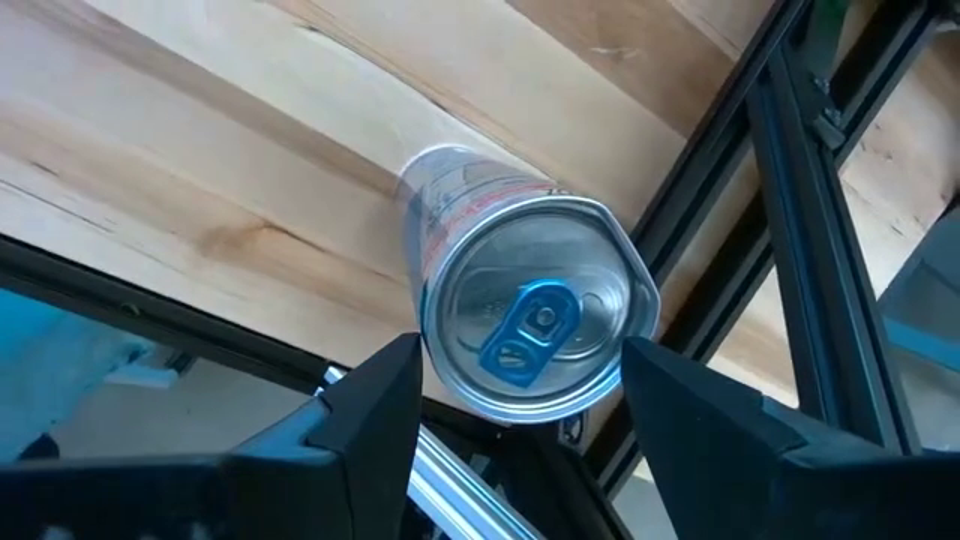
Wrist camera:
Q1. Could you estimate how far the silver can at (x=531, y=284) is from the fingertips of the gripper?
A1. The silver can at (x=531, y=284) is located 18 millimetres from the end effector's fingertips.

